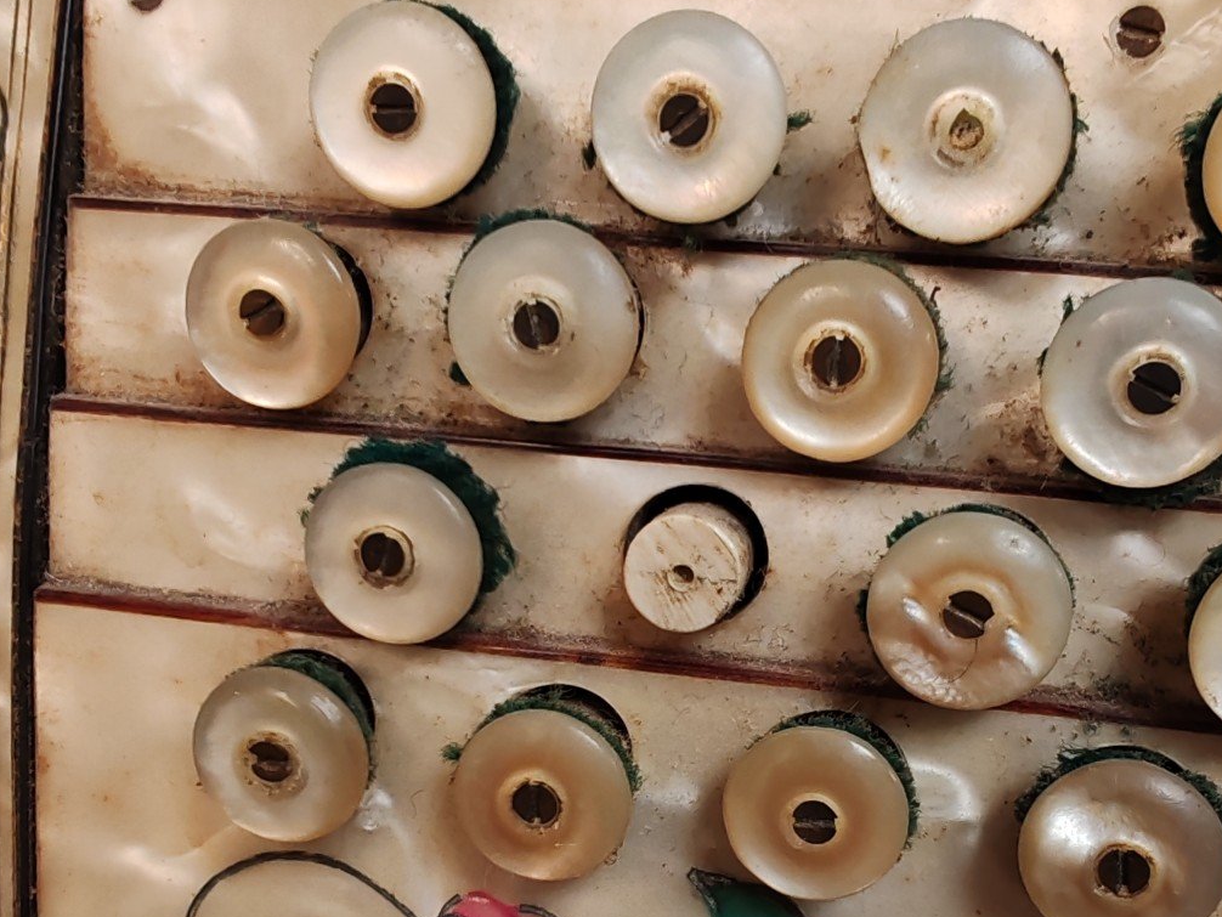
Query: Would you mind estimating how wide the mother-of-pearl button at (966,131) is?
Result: 14 mm
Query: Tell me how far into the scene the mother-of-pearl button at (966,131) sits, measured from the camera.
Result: 100 mm
